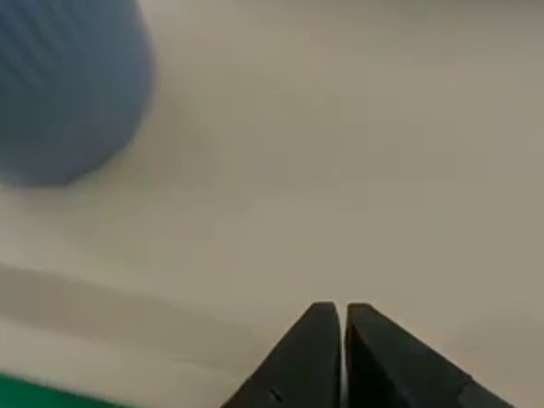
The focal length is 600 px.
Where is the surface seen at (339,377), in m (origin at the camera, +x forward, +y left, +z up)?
(0.079, -0.009, -0.023)

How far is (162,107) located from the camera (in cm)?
16.4

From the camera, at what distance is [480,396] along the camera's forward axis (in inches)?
2.68

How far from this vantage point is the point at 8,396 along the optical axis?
0.14m

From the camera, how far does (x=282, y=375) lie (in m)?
0.07

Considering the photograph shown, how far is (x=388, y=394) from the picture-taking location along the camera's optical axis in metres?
0.07

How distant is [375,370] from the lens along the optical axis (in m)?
0.08

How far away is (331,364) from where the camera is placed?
7.8 cm

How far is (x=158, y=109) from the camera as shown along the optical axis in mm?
164

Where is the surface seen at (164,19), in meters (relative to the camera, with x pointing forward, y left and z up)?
(0.174, 0.031, 0.053)

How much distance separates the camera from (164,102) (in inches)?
6.49
